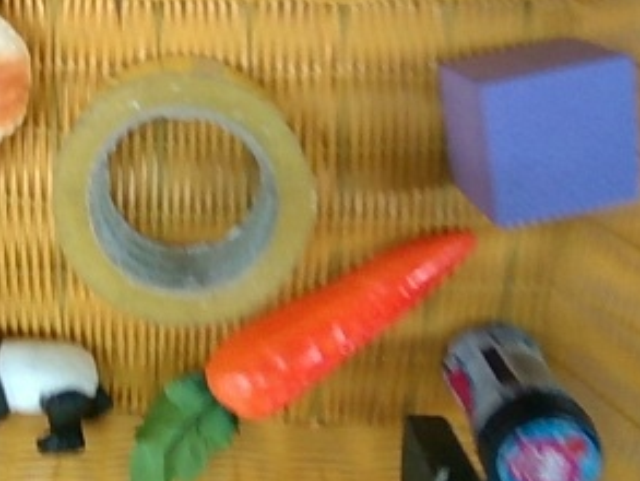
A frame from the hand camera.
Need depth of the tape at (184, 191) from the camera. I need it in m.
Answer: around 0.406 metres
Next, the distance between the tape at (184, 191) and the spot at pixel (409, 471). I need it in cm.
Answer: around 27.2 centimetres
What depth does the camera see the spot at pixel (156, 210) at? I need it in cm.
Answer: around 40.6 centimetres
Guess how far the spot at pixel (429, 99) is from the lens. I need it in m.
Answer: around 0.402 metres
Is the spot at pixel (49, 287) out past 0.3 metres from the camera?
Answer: yes
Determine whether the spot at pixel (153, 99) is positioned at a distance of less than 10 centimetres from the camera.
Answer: no
